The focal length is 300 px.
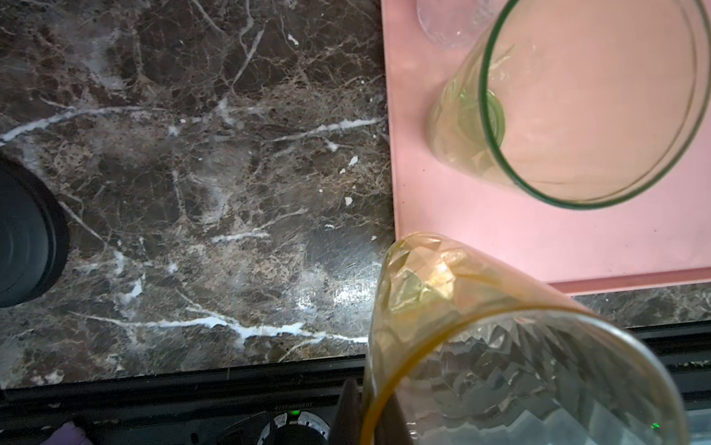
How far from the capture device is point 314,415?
27.7cm

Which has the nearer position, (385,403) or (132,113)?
(385,403)

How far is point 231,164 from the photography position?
25.0cm

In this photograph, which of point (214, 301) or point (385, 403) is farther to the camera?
point (214, 301)

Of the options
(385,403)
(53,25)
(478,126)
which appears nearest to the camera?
(385,403)

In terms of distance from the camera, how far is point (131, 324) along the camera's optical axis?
10.69 inches

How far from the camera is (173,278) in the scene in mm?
265

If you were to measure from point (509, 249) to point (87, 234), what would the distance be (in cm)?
35.4

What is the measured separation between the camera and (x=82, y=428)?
286 millimetres

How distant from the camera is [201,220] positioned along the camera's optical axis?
0.26m

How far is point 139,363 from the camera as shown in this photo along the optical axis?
0.28m

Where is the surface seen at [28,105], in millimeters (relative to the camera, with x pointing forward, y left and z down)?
(243, 251, -84)

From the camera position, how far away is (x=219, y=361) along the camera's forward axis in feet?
0.91

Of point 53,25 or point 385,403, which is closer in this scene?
point 385,403

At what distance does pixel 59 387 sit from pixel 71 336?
0.05 m

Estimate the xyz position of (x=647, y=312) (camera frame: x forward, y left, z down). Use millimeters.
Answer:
(271, -270, 77)

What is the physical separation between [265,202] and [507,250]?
209 millimetres

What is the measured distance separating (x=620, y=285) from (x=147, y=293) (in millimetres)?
412

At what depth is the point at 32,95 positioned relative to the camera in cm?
24.1

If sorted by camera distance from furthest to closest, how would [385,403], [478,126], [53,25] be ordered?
[53,25], [478,126], [385,403]

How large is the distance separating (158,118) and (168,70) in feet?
0.11

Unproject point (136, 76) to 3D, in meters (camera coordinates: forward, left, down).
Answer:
(0.239, 0.167, -0.105)

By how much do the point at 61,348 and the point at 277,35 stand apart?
12.20 inches
